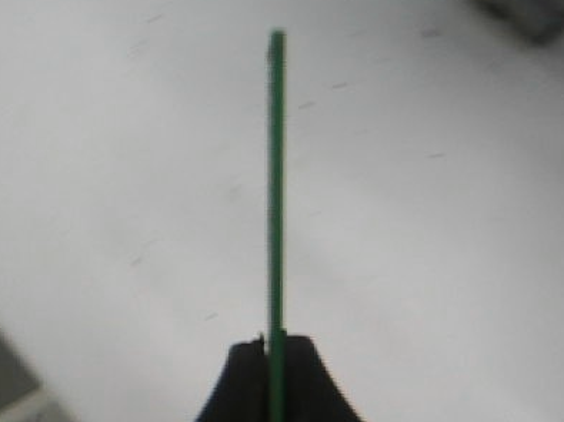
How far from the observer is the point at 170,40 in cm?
29.9

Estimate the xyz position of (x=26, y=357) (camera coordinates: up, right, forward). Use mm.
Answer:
(-61, -107, 295)

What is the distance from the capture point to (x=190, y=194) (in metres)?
0.284

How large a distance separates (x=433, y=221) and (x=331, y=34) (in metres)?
0.084

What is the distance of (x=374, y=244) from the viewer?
25.7cm

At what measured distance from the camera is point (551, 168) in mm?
242

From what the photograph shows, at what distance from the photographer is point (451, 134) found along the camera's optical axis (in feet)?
0.834

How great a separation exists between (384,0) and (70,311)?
17.8 cm

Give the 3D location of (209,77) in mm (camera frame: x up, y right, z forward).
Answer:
(55, -30, 290)

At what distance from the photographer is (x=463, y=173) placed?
0.251 meters

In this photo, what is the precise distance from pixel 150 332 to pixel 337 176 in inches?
3.80

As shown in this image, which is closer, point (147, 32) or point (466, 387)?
point (466, 387)

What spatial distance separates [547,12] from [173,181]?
15.2 cm

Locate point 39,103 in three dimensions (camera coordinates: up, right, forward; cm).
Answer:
(4.9, -11.0, 31.5)

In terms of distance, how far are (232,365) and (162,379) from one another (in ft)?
0.591

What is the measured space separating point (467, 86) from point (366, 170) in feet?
0.153

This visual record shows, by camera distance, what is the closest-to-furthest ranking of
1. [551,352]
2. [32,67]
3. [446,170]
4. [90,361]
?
[551,352] < [446,170] < [90,361] < [32,67]

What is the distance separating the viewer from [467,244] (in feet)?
0.808

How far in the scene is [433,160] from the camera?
0.836 feet

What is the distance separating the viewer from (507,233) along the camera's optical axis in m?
0.243

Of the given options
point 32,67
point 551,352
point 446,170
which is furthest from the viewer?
point 32,67

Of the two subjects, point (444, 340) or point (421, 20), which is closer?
point (444, 340)
